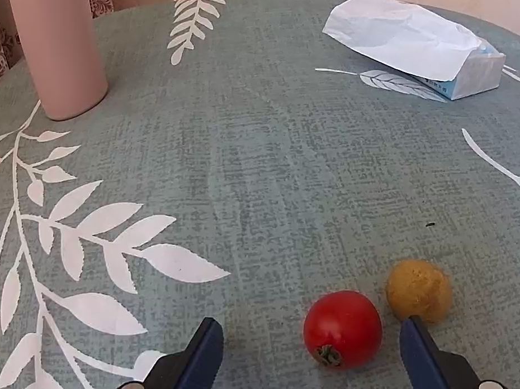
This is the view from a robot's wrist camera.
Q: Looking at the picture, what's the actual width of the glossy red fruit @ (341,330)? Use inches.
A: The glossy red fruit @ (341,330) is roughly 1.1 in across.
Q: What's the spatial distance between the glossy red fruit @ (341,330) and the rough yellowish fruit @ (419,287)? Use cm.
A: The vector from the glossy red fruit @ (341,330) to the rough yellowish fruit @ (419,287) has a length of 3.6 cm.
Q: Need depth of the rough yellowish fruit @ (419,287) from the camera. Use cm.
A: Relative to the camera, the rough yellowish fruit @ (419,287) sits at a depth of 12.6 cm.
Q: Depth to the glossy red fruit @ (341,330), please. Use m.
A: Seen from the camera, the glossy red fruit @ (341,330) lies at a depth of 0.112 m.
